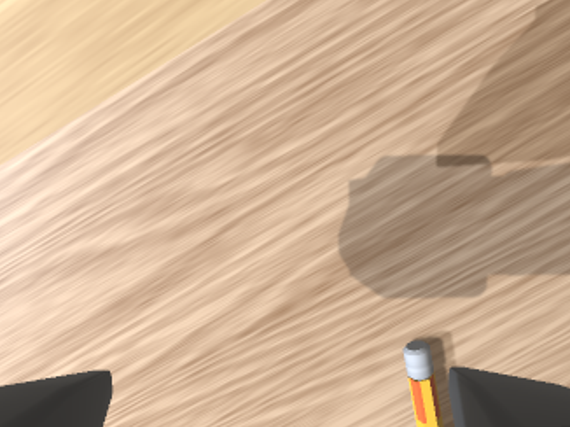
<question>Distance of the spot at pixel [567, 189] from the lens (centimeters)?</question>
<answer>19.8</answer>
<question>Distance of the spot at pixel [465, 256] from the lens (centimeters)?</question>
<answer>20.5</answer>
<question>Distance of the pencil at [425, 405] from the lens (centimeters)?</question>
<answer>21.2</answer>
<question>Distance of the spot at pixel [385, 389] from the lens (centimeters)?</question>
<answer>22.0</answer>
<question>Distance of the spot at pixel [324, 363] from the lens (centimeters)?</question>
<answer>21.8</answer>
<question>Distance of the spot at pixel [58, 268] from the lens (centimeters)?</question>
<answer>21.2</answer>
